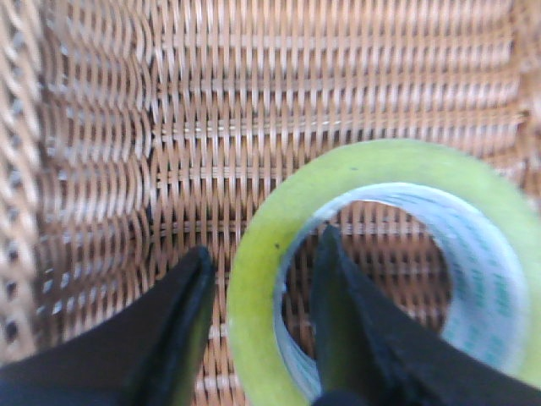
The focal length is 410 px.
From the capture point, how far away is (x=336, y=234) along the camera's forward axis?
13.4 centimetres

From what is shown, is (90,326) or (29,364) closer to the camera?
(29,364)

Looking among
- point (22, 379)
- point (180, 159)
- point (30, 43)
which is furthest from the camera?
point (180, 159)

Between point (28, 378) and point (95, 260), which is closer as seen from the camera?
point (28, 378)

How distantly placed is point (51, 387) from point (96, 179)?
11.0cm

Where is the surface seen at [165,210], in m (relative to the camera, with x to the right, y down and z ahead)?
(-0.047, 0.011, 0.183)

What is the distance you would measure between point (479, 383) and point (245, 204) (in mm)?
126

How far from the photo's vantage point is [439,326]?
18.3cm

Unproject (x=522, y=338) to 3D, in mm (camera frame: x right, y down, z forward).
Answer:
(83, 51, 138)

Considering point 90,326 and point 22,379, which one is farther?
point 90,326

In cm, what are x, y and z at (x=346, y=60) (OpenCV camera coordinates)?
(3.4, -5.7, 19.0)

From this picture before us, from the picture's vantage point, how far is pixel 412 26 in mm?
192

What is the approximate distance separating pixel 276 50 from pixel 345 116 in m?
0.043

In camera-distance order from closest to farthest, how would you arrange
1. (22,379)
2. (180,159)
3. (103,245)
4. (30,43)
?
(22,379)
(30,43)
(103,245)
(180,159)

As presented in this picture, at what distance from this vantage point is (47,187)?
0.139m

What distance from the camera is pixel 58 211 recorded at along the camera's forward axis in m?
0.143

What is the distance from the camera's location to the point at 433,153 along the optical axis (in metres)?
0.142

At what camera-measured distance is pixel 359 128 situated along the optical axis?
187 millimetres

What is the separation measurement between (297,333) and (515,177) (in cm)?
11.8

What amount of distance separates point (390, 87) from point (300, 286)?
0.322 ft

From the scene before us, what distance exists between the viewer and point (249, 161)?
0.185 metres

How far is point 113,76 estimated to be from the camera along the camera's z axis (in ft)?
0.578

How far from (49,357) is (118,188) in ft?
0.351
